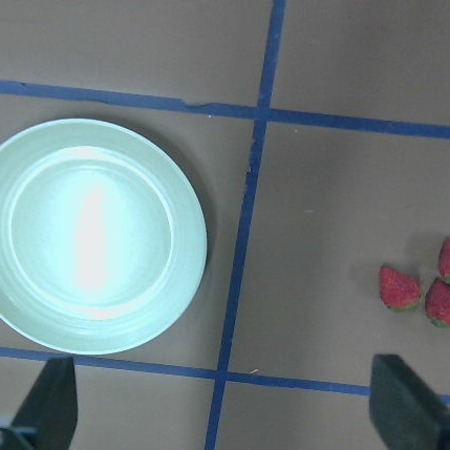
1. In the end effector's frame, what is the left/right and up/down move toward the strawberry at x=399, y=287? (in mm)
right 155 / down 41
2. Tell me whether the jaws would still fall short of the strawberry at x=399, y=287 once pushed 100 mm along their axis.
Yes.
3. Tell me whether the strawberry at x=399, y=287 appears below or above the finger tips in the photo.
Above.
